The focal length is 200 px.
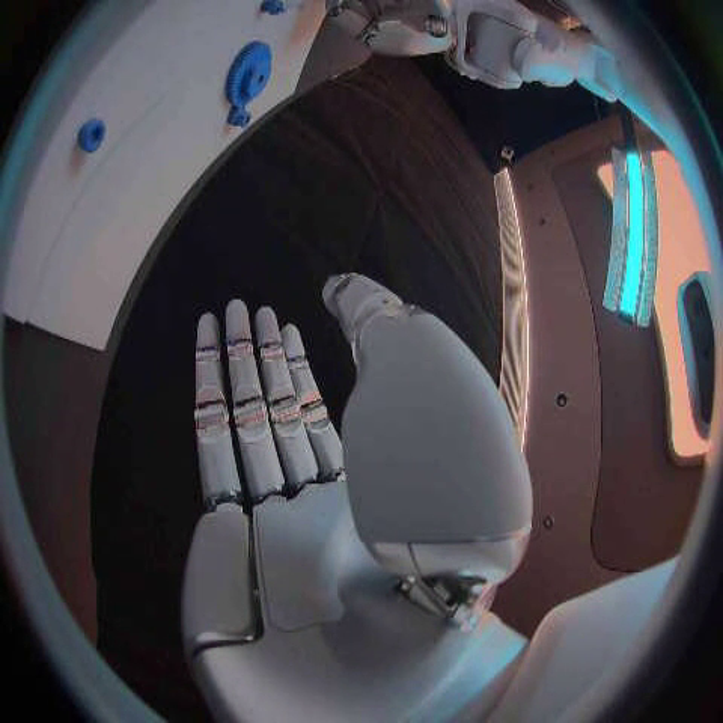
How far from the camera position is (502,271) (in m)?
1.426

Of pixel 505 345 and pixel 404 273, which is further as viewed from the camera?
pixel 505 345

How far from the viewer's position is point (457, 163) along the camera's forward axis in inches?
48.50

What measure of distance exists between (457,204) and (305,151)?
1066 millimetres

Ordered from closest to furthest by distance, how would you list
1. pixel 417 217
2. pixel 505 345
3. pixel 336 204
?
1. pixel 336 204
2. pixel 417 217
3. pixel 505 345

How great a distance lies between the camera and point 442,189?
105.7 centimetres

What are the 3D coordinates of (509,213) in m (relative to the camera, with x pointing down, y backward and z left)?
(-1.176, -1.467, -1.521)

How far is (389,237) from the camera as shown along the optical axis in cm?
79.6

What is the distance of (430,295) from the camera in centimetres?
90.9

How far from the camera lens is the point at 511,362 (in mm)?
1257

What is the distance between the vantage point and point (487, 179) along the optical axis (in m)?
1.546

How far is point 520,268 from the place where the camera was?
132.9cm

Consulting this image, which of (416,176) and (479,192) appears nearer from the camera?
(416,176)

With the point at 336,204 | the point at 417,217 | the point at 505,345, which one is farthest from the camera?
the point at 505,345

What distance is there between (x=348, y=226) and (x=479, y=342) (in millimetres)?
953

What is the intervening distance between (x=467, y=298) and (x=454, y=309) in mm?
179

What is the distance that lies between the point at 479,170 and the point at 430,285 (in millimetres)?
1629

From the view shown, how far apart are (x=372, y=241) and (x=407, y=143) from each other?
2.405 ft

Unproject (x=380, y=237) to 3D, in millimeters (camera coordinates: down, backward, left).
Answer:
(-405, -769, -96)

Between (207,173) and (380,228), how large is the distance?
72.0cm

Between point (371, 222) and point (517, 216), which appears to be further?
point (517, 216)

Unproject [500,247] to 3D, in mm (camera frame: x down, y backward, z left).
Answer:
(-830, -1472, -1320)

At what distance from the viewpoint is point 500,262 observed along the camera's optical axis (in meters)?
1.423
